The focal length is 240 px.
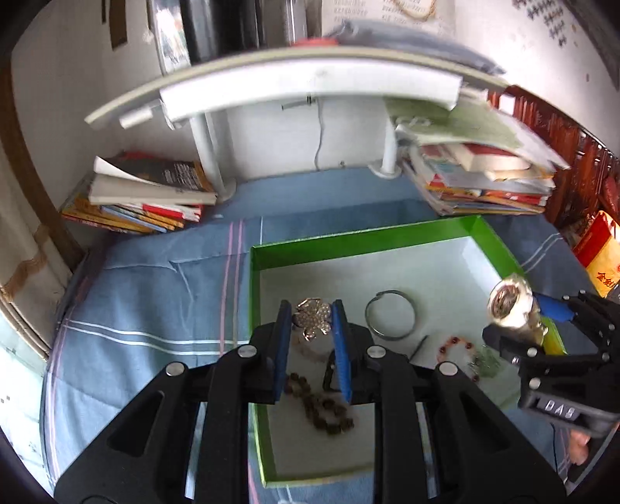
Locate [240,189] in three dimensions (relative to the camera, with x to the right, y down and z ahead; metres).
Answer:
(-0.137, -0.114, 0.453)

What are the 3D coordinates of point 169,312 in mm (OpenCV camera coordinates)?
(-178, 84, 257)

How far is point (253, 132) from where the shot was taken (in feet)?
1.393

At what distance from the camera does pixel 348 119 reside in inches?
17.15

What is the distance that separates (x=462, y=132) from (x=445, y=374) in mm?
271

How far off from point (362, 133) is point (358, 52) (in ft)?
1.156

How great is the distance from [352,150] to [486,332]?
1.483 feet

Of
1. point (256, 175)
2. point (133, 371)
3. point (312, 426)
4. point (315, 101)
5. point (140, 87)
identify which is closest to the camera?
point (140, 87)

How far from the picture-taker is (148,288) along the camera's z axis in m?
0.282

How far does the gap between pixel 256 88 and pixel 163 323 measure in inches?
10.78

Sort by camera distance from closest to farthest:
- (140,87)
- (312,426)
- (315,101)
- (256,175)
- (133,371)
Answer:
1. (140,87)
2. (312,426)
3. (133,371)
4. (315,101)
5. (256,175)

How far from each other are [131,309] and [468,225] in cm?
46.0

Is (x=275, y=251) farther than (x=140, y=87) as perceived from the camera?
Yes

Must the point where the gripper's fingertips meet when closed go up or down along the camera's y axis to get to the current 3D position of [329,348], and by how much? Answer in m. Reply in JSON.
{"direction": "down", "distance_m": 0.066}

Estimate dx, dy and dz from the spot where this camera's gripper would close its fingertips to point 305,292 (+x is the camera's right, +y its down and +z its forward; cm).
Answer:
(-0.4, 1.7, 13.7)

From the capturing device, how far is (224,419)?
0.047m

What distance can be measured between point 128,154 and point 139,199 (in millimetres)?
173

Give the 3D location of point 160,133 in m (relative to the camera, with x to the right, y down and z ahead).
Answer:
(-0.299, -0.228, 0.370)

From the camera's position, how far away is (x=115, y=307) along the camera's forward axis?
0.257 meters

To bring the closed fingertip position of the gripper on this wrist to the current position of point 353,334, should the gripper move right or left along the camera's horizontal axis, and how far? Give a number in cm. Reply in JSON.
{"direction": "right", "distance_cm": 1.8}

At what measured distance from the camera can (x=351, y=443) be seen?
152 mm

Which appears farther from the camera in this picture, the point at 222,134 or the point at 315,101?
the point at 222,134

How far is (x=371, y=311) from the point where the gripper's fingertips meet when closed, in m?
0.139

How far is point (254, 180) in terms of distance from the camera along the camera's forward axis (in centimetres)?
47.7

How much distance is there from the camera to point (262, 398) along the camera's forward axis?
65 mm

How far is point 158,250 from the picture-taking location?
32.9 centimetres

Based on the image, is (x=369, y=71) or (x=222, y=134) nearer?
(x=369, y=71)
